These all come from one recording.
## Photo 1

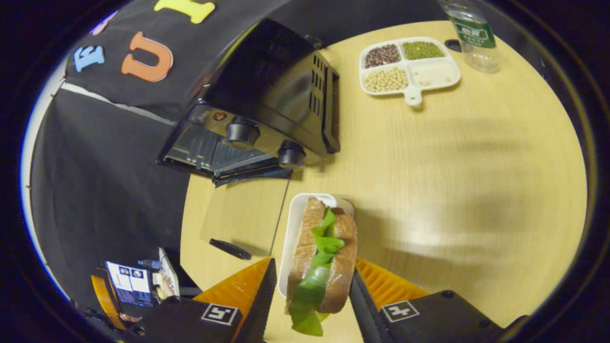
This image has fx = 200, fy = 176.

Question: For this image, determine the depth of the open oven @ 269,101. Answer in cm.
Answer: 18.4 centimetres.

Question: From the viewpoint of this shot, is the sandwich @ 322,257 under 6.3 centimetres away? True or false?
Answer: False.

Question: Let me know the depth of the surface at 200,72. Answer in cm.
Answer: 54.9 centimetres.

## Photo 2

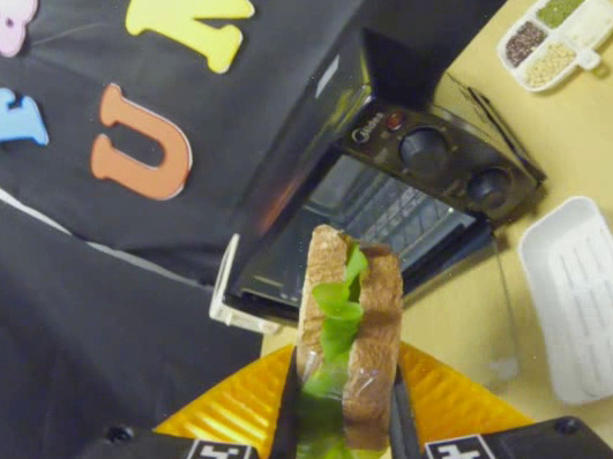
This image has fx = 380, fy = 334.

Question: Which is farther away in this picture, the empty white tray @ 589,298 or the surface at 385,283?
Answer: The empty white tray @ 589,298.

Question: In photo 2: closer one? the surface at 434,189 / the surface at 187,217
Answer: The surface at 434,189.

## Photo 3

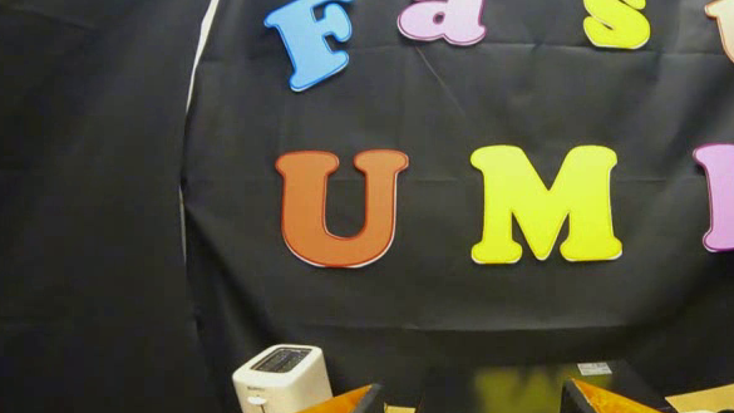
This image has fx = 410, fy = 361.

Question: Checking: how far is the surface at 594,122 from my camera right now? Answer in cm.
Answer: 77.9 centimetres.

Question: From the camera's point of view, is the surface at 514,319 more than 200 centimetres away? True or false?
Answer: False.

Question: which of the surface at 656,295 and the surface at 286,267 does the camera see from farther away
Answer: The surface at 286,267.

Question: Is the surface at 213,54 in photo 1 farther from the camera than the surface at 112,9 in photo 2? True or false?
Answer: False.

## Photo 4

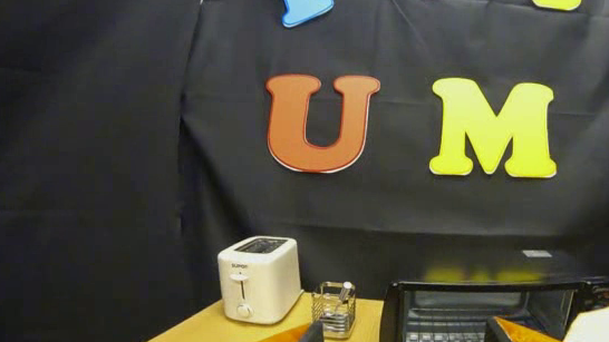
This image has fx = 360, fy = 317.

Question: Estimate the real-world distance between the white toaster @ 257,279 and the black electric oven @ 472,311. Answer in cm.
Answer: 40.5 centimetres.

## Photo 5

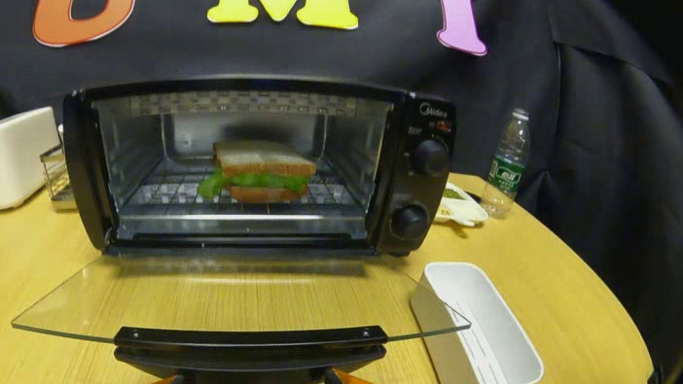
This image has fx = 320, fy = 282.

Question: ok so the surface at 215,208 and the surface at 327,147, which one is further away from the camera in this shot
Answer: The surface at 327,147.

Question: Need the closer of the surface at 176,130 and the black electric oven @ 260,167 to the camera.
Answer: The black electric oven @ 260,167.

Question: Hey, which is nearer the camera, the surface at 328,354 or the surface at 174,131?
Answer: The surface at 328,354.

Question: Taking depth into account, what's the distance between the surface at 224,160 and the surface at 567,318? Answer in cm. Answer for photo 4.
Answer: 88.2 centimetres.

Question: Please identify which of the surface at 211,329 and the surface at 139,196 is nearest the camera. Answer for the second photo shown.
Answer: The surface at 139,196.

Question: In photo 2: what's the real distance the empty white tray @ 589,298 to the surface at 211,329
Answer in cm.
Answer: 109.0 centimetres.

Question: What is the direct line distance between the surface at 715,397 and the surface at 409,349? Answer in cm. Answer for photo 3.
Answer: 68.1 centimetres.

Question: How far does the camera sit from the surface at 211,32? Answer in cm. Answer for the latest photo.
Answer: 54.1 centimetres.

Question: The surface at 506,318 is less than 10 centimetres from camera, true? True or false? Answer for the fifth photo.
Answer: False.

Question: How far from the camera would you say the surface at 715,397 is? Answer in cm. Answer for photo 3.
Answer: 48.8 centimetres.

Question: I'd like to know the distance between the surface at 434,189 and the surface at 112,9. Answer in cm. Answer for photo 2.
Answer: 80.0 centimetres.

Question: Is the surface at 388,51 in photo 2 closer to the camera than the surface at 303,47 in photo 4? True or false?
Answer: True.

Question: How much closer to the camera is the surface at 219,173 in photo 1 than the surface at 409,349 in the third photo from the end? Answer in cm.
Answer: 39.4 centimetres.

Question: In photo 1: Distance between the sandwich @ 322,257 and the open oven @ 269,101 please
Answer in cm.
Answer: 16.7 centimetres.

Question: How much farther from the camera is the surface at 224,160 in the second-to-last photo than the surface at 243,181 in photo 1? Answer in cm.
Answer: 54.5 centimetres.

